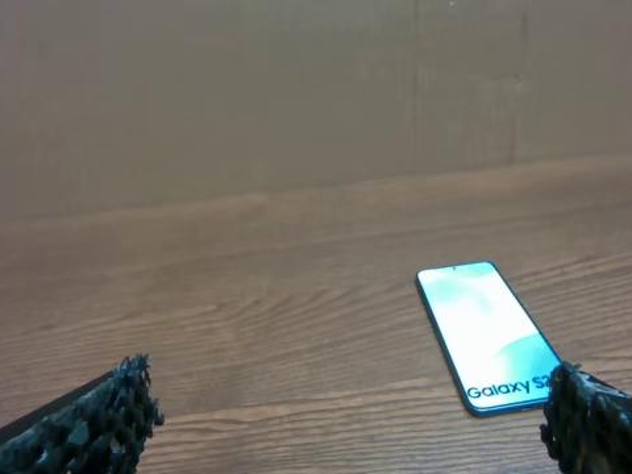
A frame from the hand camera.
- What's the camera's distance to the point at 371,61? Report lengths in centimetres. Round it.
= 55
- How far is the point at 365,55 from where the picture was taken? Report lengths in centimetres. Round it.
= 55
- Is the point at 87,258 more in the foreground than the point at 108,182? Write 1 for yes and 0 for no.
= 1
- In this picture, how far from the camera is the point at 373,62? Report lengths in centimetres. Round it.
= 55
